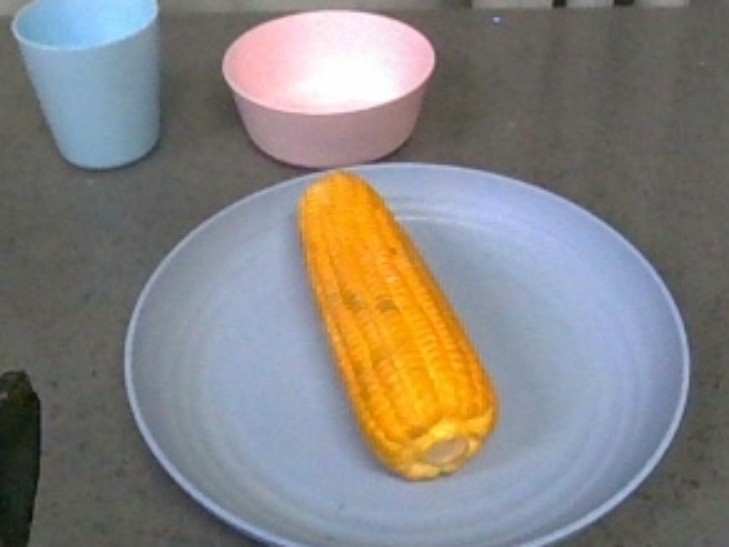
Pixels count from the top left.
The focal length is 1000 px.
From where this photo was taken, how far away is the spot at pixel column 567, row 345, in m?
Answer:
0.426 meters
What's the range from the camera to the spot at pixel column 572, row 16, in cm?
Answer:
69.5 centimeters
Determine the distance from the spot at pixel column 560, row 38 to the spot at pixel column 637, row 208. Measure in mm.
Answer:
199 millimeters
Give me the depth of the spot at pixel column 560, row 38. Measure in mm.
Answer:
670 millimeters
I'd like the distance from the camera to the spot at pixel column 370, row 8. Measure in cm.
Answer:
70.4 centimeters
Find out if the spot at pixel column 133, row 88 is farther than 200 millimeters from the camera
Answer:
yes
